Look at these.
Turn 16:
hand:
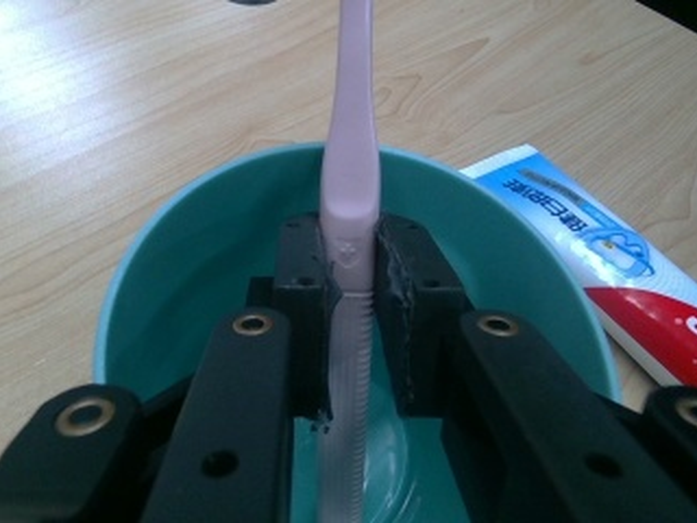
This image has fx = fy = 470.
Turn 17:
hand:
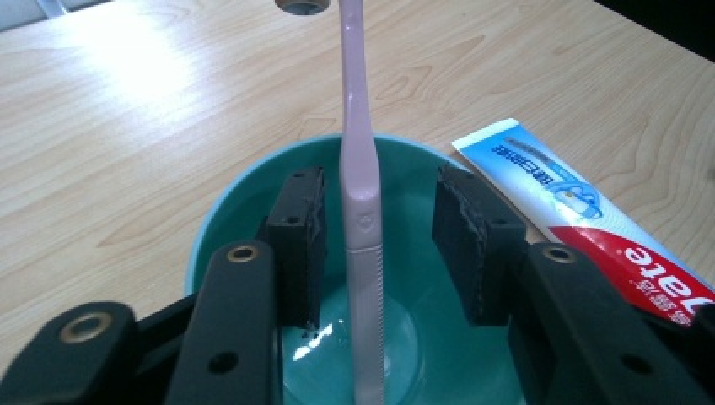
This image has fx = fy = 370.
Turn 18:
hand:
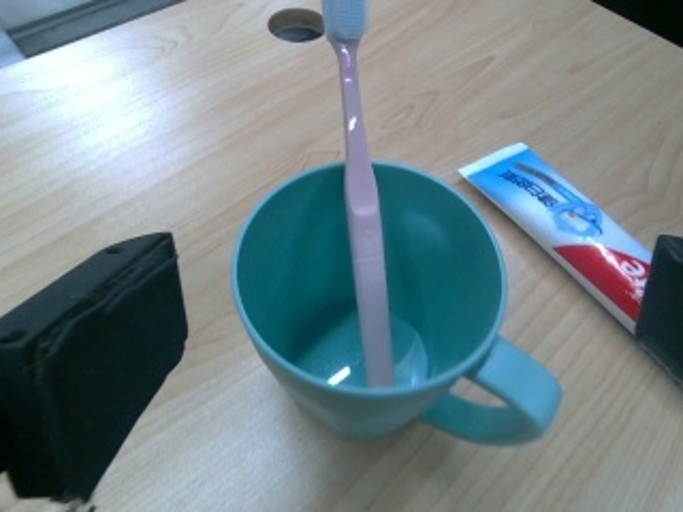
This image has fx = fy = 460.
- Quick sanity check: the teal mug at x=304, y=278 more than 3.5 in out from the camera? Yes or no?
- Yes
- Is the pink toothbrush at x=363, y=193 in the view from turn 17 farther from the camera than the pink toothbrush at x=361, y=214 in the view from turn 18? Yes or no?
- No
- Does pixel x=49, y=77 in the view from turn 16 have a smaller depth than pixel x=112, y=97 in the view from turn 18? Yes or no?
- Yes
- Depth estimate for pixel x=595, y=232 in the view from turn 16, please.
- 8.2 in
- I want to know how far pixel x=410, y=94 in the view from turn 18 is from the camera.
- 13.5 in
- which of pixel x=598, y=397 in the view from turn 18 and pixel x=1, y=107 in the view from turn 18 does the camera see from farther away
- Pixel x=1, y=107 in the view from turn 18
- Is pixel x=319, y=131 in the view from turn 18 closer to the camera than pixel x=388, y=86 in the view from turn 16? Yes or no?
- No
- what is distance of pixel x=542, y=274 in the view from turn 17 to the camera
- 2.6 in
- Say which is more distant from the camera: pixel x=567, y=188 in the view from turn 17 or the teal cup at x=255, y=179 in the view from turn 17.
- Pixel x=567, y=188 in the view from turn 17
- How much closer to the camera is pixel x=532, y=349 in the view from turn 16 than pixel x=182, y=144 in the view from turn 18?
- 9.6 in
